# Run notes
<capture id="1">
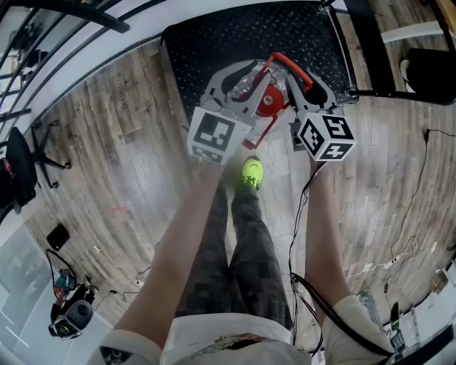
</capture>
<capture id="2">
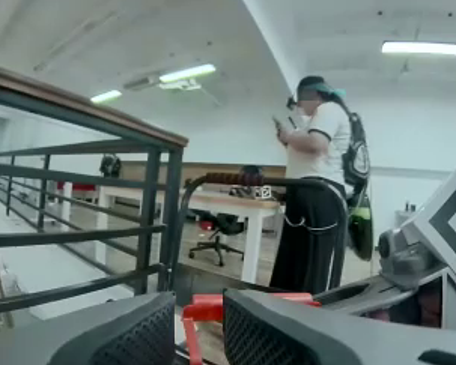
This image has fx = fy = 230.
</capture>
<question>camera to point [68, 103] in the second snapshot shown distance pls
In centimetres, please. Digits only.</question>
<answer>50</answer>
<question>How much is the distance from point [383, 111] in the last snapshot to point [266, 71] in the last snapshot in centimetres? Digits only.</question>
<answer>283</answer>
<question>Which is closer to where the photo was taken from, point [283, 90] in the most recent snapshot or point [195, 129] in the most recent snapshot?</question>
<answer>point [283, 90] in the most recent snapshot</answer>
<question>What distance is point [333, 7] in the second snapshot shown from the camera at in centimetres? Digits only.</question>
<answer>265</answer>
